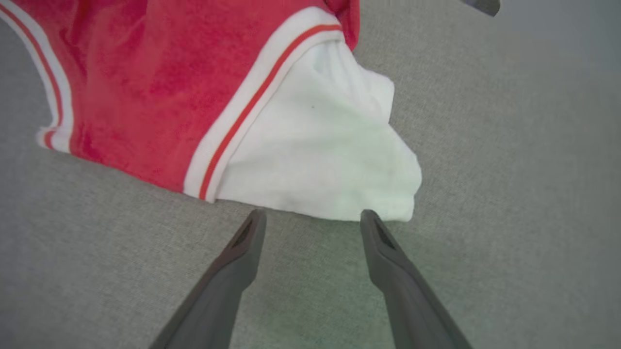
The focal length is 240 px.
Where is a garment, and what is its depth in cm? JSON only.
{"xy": [146, 72], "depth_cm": 12.5}
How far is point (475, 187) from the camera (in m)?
0.164
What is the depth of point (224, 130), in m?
0.128
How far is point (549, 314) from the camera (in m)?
0.152
